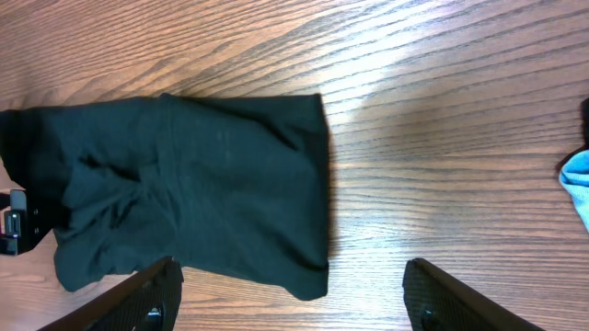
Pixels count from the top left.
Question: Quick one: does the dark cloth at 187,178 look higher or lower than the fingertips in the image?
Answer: In the image, the dark cloth at 187,178 appears higher than the fingertips.

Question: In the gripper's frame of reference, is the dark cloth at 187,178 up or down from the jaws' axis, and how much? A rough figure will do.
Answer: Go 7 cm down.

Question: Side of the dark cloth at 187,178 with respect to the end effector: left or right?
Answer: The answer is left.

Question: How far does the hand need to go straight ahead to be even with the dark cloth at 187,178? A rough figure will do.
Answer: 19 cm or so.

